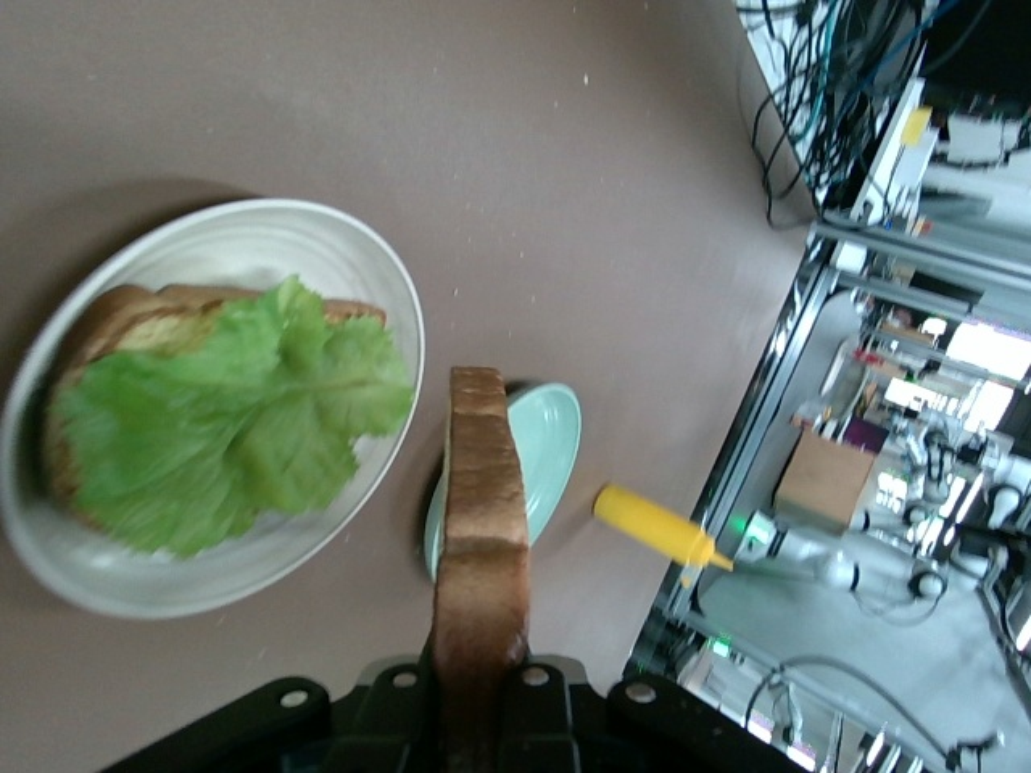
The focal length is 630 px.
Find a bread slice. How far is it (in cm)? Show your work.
Position in the image: (480, 599)
Endpoints: (439, 569), (527, 572)
Apparent size = √((527 − 439)² + (572 − 569)²) = 88 px
Real size ≈ 1.7 cm
Depth = focal length × real size ÷ apparent size = 630 × 1.7 ÷ 88 = 12.2 cm
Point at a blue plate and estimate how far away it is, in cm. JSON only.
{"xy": [542, 411], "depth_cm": 56.5}
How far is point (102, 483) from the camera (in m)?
0.236
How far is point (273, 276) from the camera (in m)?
0.286
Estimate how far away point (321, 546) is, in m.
0.365
